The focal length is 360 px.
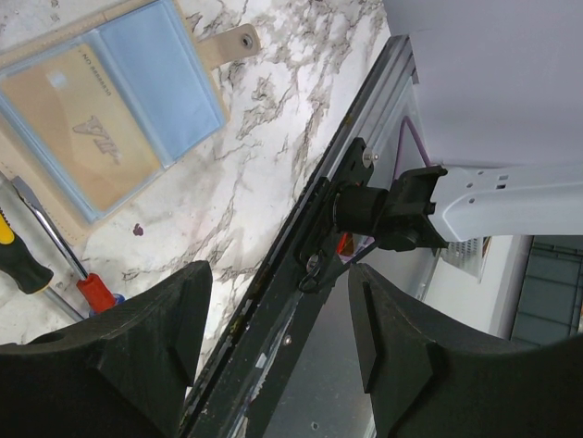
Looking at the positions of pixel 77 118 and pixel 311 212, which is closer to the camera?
pixel 77 118

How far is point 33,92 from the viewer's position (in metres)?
0.20

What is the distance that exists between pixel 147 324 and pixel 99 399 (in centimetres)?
2.2

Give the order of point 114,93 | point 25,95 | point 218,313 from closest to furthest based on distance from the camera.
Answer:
point 25,95 < point 114,93 < point 218,313

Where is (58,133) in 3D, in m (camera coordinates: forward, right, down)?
(0.206, -0.132, -0.048)

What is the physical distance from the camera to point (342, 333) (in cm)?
56.7

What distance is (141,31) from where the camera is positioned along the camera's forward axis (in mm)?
234

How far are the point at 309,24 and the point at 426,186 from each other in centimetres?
21.3

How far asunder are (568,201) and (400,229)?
0.501 feet

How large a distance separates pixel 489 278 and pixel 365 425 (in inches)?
71.43

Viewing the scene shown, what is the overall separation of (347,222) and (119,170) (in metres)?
0.28

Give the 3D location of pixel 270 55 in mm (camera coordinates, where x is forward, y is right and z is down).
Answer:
(347, -20, -156)

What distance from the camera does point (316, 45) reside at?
40.2 centimetres

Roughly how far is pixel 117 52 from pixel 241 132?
128mm

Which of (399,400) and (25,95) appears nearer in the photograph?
(399,400)

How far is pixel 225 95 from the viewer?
0.31m

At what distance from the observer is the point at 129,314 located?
0.290ft

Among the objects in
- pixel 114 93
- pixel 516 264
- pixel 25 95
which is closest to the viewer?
pixel 25 95

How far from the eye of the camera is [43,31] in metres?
0.20

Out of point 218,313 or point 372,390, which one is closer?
point 372,390

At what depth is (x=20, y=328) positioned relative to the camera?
214 mm

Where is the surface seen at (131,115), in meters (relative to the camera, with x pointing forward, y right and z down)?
(0.238, -0.104, -0.068)

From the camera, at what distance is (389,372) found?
89 mm
